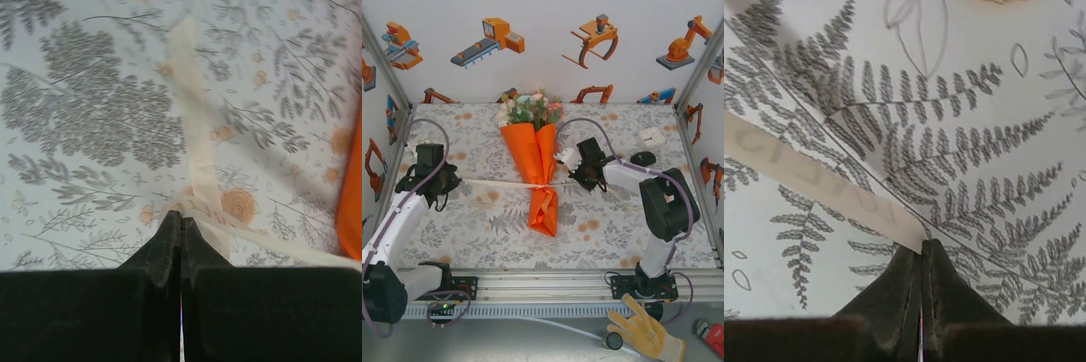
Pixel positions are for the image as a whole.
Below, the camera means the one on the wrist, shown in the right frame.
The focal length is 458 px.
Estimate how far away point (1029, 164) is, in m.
0.15
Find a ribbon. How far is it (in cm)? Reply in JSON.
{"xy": [731, 133], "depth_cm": 12.2}
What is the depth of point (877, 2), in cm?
11.9
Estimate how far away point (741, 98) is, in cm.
12.3
